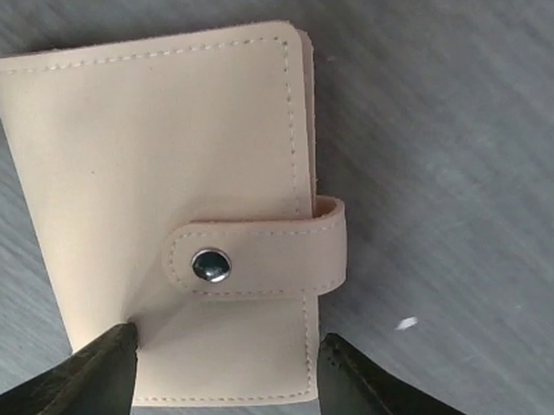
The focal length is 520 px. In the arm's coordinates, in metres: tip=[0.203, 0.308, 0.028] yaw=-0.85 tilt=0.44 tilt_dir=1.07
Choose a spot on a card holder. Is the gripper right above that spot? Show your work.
Card holder: pixel (162, 151)
Where the gripper would land: (224, 340)
Gap right in the picture: about -0.013 m
Gap up in the picture: about 0.055 m
Picture right, in the arm's axes = (cos(yaw), sin(yaw)) = (cos(-0.85), sin(-0.85)) = (0.660, -0.751)
Picture up, in the arm's axes = (-sin(yaw), cos(yaw)) = (0.751, 0.660)
Move = gap right * picture right + gap up * picture up = -0.013 * (0.660, -0.751) + 0.055 * (0.751, 0.660) = (0.033, 0.046) m
New position = tip + move = (0.203, 0.308) + (0.033, 0.046) = (0.236, 0.354) m
Length of the move = sqrt(0.033^2 + 0.046^2) = 0.057 m
Lined up (within 0.02 m)? 0.057 >= 0.02, so no
